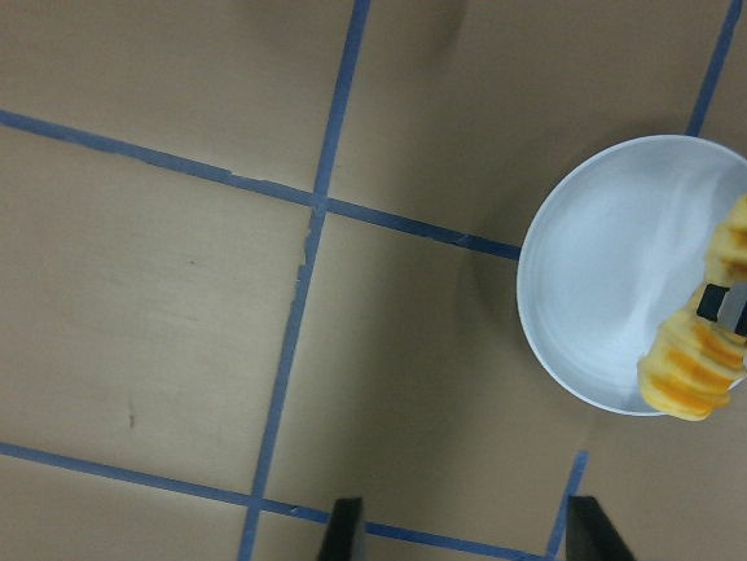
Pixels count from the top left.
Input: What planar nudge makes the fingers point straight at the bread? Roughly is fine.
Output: Move 0.16 meters to the right and 0.00 meters up to align with the bread.
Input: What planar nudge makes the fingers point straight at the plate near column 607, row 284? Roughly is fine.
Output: Move 0.13 meters to the right and 0.05 meters up to align with the plate.
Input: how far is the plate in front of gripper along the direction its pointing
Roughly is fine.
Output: That'd be 0.29 meters.
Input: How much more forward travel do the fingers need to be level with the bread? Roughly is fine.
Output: 0.22 meters or so.
